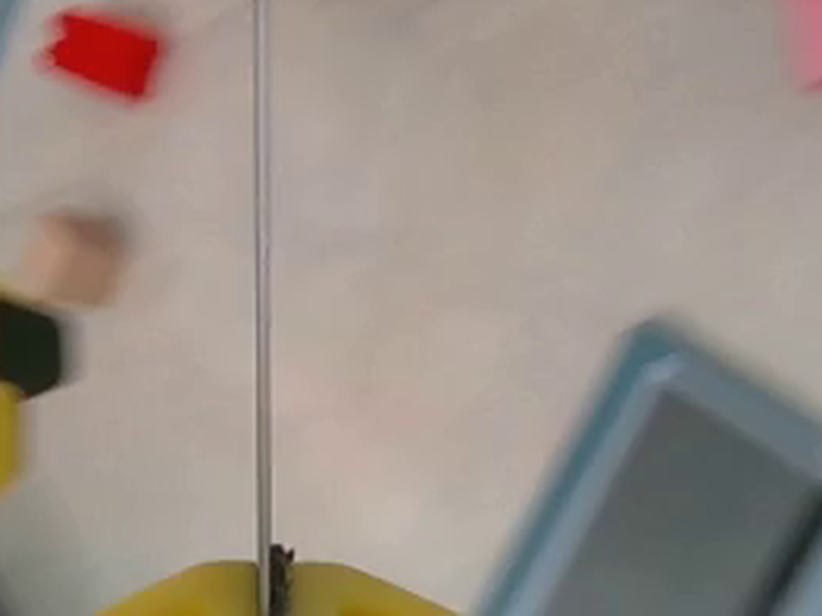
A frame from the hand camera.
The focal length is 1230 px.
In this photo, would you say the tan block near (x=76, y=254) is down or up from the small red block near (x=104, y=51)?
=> down
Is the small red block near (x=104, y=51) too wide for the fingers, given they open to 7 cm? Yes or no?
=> no
